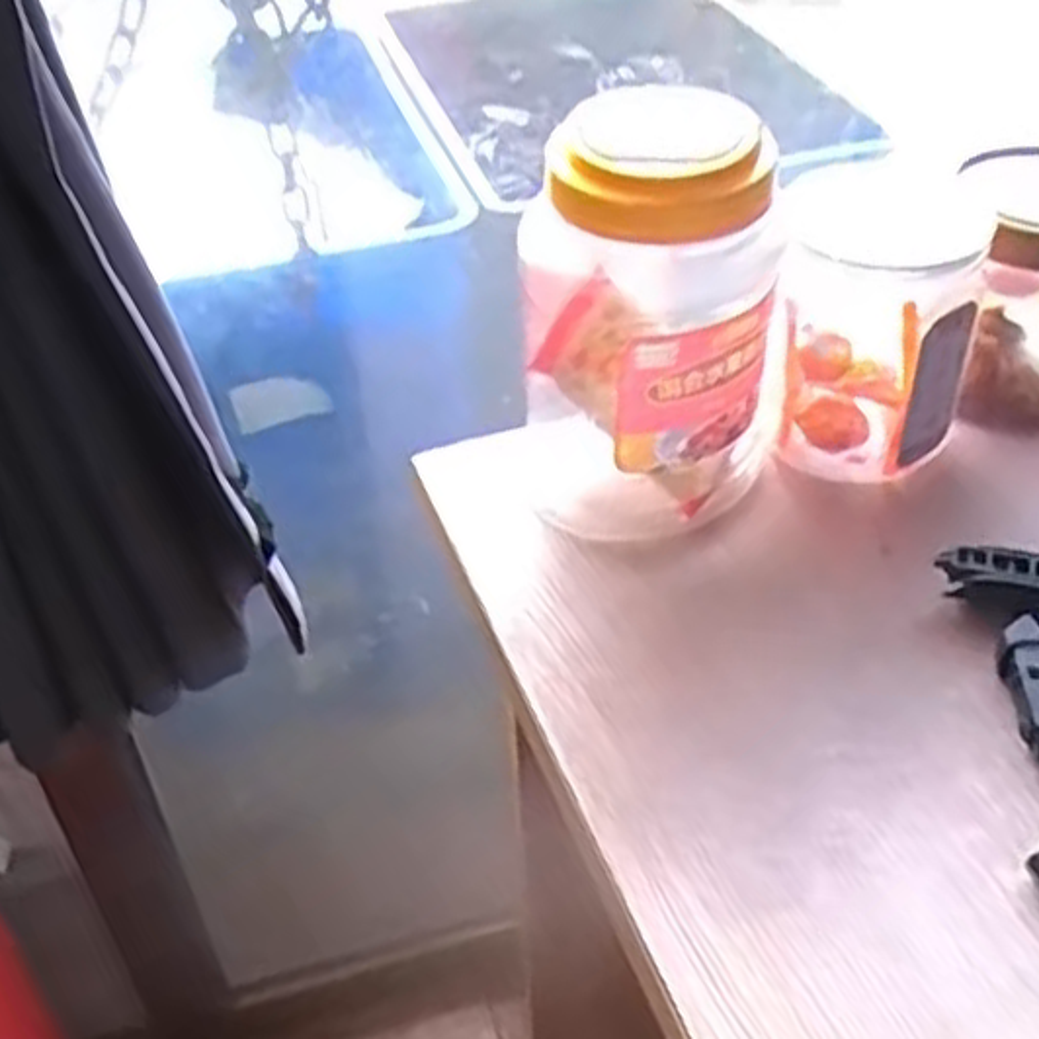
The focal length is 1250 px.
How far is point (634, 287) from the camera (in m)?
0.474
